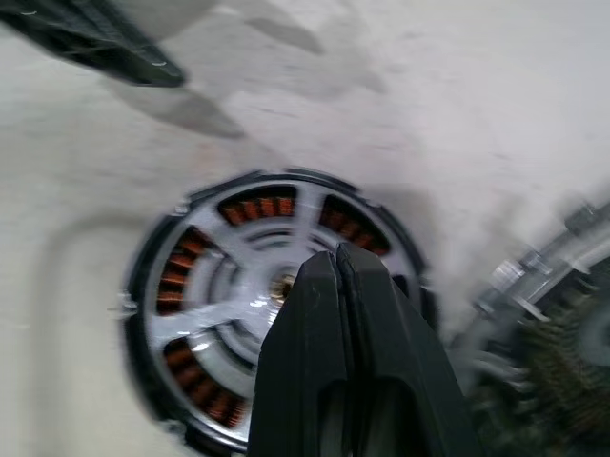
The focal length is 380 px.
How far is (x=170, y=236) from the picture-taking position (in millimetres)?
110

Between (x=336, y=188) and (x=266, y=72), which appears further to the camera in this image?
(x=266, y=72)

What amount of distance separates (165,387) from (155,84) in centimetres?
12.5

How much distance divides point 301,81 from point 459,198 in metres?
0.098

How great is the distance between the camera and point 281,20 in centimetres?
21.5

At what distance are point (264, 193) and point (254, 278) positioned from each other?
0.028m

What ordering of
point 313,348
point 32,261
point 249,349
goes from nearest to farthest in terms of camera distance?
point 313,348 < point 249,349 < point 32,261

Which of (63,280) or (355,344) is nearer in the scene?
(355,344)

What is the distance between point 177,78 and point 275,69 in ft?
0.188

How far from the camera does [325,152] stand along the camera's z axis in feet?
0.566

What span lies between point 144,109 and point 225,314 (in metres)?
0.115

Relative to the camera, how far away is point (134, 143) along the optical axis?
0.534ft

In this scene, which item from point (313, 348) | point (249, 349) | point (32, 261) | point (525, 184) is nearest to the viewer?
point (313, 348)

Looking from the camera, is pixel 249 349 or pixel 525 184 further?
pixel 525 184

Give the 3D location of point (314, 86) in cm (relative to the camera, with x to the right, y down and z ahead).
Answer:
(0.7, -7.3, 19.1)

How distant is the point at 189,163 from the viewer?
6.39 inches

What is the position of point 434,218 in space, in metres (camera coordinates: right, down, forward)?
(0.057, -0.004, 0.161)

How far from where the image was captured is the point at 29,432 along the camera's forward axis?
0.108 m

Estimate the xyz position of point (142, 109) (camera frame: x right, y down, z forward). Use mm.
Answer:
(-73, -56, 172)

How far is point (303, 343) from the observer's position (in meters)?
0.063

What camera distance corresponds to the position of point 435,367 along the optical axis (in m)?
0.060

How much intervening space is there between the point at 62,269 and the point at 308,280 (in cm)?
10.4

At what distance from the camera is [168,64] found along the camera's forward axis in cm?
15.4
